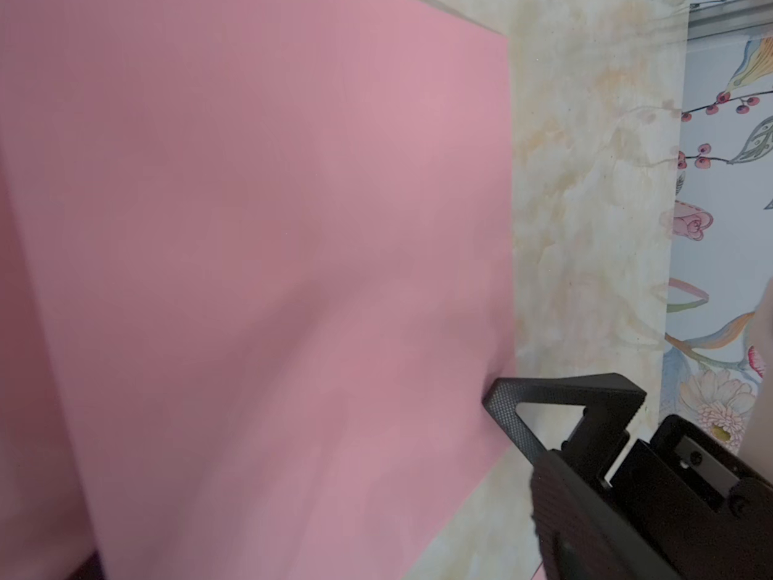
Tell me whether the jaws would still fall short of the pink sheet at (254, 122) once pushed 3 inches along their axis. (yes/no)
No
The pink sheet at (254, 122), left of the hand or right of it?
Left
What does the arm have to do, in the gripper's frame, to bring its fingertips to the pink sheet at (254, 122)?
Left: 1.1 inches, up: 2.7 inches, forward: 1.5 inches
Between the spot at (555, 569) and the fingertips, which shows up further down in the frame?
The spot at (555, 569)
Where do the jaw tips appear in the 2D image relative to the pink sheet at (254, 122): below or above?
Below
